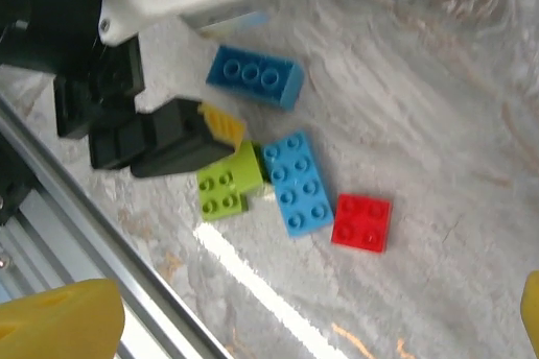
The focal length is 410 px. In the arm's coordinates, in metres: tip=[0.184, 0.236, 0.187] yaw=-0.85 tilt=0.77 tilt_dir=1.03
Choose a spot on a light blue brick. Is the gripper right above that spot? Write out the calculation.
Light blue brick: pixel (299, 184)
Going straight down, the gripper lands at: (401, 271)
Offset right in the picture ≈ -0.060 m
Offset up in the picture ≈ 0.055 m
Picture right, in the arm's axes = (cos(yaw), sin(yaw)) = (cos(-0.85), sin(-0.85)) = (0.660, -0.751)
Picture up, in the arm's axes = (-sin(yaw), cos(yaw)) = (0.751, 0.660)
Move = offset right × picture right + offset up × picture up = -0.060 × (0.660, -0.751) + 0.055 × (0.751, 0.660) = (0.002, 0.081) m
Goal = tip + move = (0.184, 0.236) + (0.002, 0.081) = (0.186, 0.317) m
Length of the move = √(0.002² + 0.081²) = 0.081 m
Lined up (within 0.02 m)? 0.081 ≥ 0.02, so no
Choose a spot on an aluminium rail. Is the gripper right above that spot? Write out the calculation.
Aluminium rail: pixel (45, 234)
Going straight down, the gripper lands at: (401, 271)
Offset right in the picture ≈ -0.292 m
Offset up in the picture ≈ 0.031 m
Picture right, in the arm's axes = (cos(yaw), sin(yaw)) = (cos(-0.85), sin(-0.85)) = (0.660, -0.751)
Picture up, in the arm's axes = (-sin(yaw), cos(yaw)) = (0.751, 0.660)
Move = offset right × picture right + offset up × picture up = -0.292 × (0.660, -0.751) + 0.031 × (0.751, 0.660) = (-0.169, 0.240) m
Goal = tip + move = (0.184, 0.236) + (-0.169, 0.240) = (0.015, 0.476) m
Length of the move = √((-0.169)² + 0.240²) = 0.294 m
Lined up (within 0.02 m)? 0.294 ≥ 0.02, so no
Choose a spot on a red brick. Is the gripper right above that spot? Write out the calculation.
Red brick: pixel (360, 222)
Going straight down, the gripper lands at: (401, 271)
Offset right in the picture ≈ -0.021 m
Offset up in the picture ≈ 0.029 m
Picture right, in the arm's axes = (cos(yaw), sin(yaw)) = (cos(-0.85), sin(-0.85)) = (0.660, -0.751)
Picture up, in the arm's axes = (-sin(yaw), cos(yaw)) = (0.751, 0.660)
Move = offset right × picture right + offset up × picture up = -0.021 × (0.660, -0.751) + 0.029 × (0.751, 0.660) = (0.008, 0.035) m
Goal = tip + move = (0.184, 0.236) + (0.008, 0.035) = (0.192, 0.271) m
Length of the move = √(0.008² + 0.035²) = 0.036 m
Lined up (within 0.02 m)? 0.036 ≥ 0.02, so no
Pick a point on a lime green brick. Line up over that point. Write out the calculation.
Lime green brick: pixel (228, 185)
Going straight down, the gripper lands at: (401, 271)
Offset right in the picture ≈ -0.114 m
Offset up in the picture ≈ 0.059 m
Picture right, in the arm's axes = (cos(yaw), sin(yaw)) = (cos(-0.85), sin(-0.85)) = (0.660, -0.751)
Picture up, in the arm's axes = (-sin(yaw), cos(yaw)) = (0.751, 0.660)
Move = offset right × picture right + offset up × picture up = -0.114 × (0.660, -0.751) + 0.059 × (0.751, 0.660) = (-0.031, 0.125) m
Goal = tip + move = (0.184, 0.236) + (-0.031, 0.125) = (0.153, 0.361) m
Length of the move = √((-0.031)² + 0.125²) = 0.129 m
Lined up already (within 0.02 m)? 0.129 ≥ 0.02, so no
